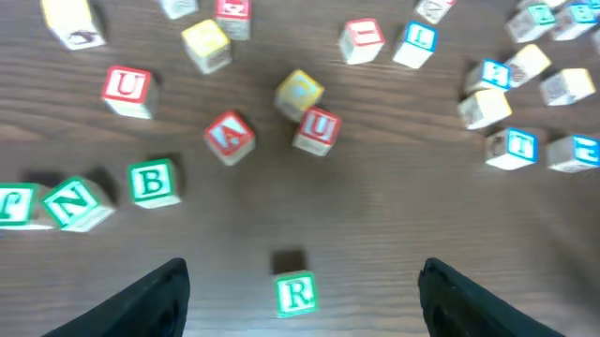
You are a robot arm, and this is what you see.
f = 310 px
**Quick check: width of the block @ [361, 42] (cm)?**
4.5 cm.

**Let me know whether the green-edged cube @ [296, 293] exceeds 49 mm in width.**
No.

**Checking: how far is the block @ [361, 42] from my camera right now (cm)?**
29.7 cm.

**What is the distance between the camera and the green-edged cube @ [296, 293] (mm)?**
226 mm.

